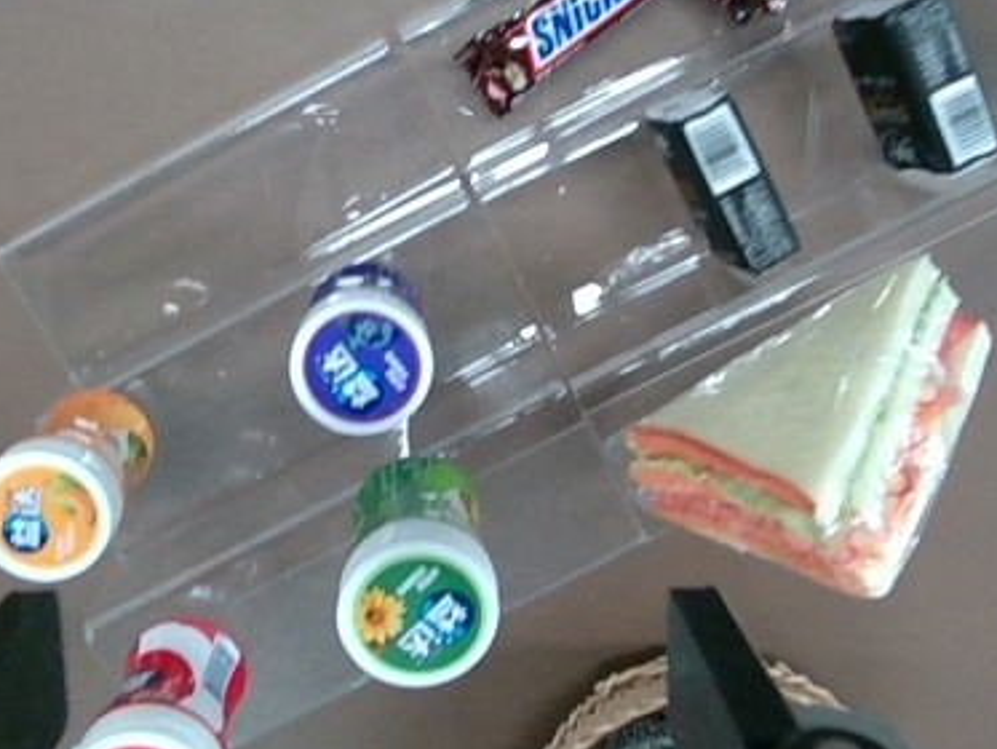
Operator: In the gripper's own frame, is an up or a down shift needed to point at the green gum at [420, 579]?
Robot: down
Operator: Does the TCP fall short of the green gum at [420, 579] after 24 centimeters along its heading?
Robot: no
